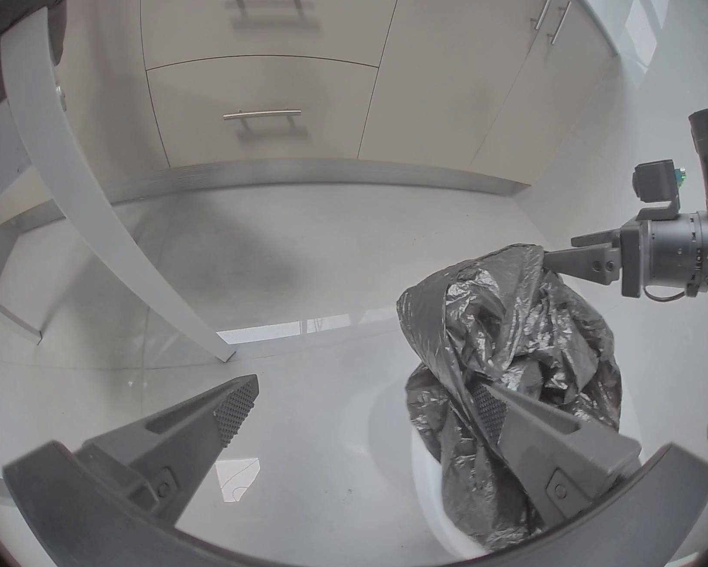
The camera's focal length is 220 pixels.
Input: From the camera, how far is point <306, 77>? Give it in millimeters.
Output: Its depth is about 327 mm.
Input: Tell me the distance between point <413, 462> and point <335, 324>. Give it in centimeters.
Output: Straight line: 26.8 cm.
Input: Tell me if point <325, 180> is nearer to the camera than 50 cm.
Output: No.
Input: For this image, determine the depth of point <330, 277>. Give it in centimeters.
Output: It's 45.6 cm away.
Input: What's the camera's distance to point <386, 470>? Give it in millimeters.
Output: It's 285 mm away.
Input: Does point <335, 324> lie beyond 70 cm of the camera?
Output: No.
